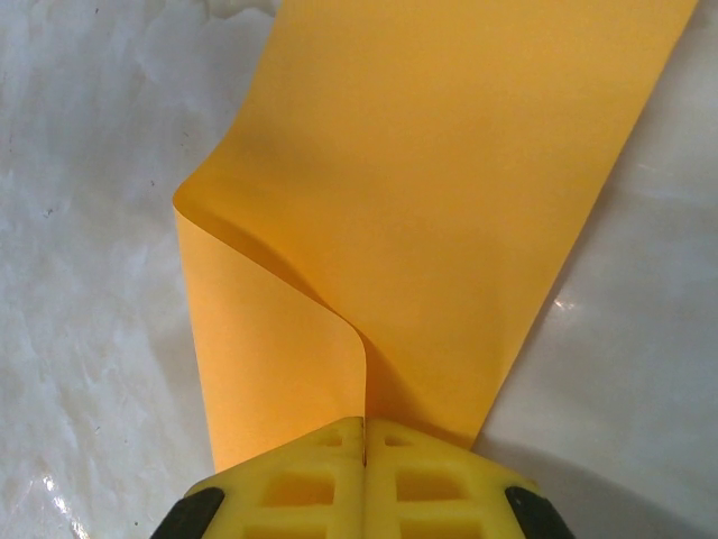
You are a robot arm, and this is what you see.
Question: Which object lies further away from the lens, the spot at pixel (545,313) or the spot at pixel (129,235)? Reply in plain English.
Answer: Measured from the camera, the farther of the spot at pixel (545,313) and the spot at pixel (129,235) is the spot at pixel (129,235).

Question: Camera-to-spot at pixel (693,337) range? Round it. Reply in plain English.
Answer: The image puts the spot at pixel (693,337) at a depth of 7 cm.

Question: Measure how far the spot at pixel (693,337) and the spot at pixel (347,355) are from each other. Round it. Reply in plain English.
Answer: As the crow flies, the spot at pixel (693,337) to the spot at pixel (347,355) is 6 cm.

Question: Taking the spot at pixel (695,454) as the reference, how far behind it is the spot at pixel (364,144) in depth? Round it. Reply in plain English.
Answer: The spot at pixel (364,144) sits deeper in the scene than the spot at pixel (695,454), by 3 cm.

Question: Find the depth of the spot at pixel (661,47). Round it. Reply in plain English.
Answer: From the look of it, the spot at pixel (661,47) is 7 cm from the camera.

